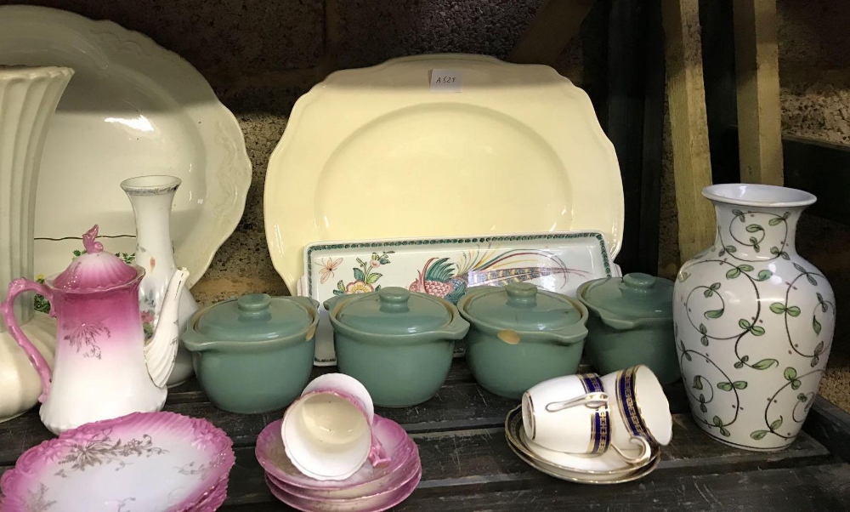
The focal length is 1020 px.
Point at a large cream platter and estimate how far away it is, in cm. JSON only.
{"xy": [440, 156], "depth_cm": 116.3}
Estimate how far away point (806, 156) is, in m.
1.098
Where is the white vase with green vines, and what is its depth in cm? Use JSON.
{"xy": [752, 321], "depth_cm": 90.1}
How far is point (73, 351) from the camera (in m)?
0.900
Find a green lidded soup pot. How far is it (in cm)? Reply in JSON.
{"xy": [394, 343], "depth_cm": 96.3}
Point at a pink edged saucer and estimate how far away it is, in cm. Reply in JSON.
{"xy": [351, 484], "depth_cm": 85.1}
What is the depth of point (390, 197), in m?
1.152
